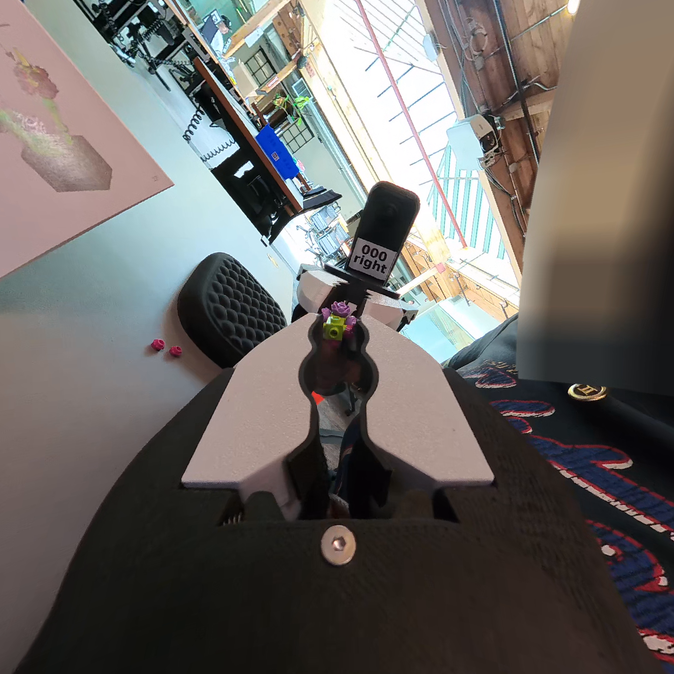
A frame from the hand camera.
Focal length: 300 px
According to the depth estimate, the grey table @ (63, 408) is 13 cm from the camera.
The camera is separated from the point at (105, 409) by 14 cm.
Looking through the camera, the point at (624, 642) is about 4 cm away.
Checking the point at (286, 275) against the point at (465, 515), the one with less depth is the point at (465, 515).
